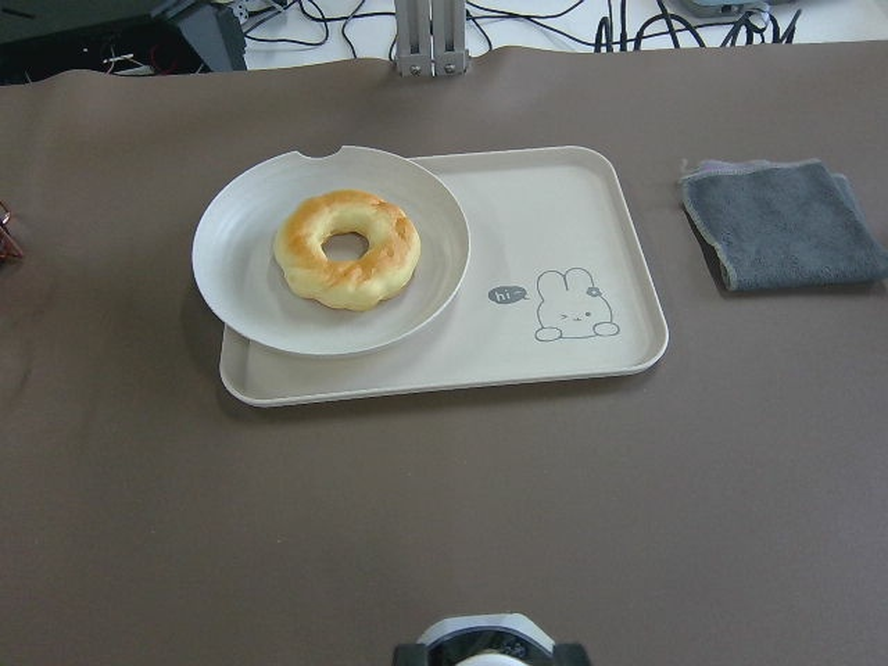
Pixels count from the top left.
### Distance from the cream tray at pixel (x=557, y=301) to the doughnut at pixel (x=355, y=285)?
14.7 centimetres

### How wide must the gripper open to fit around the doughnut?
10.2 centimetres

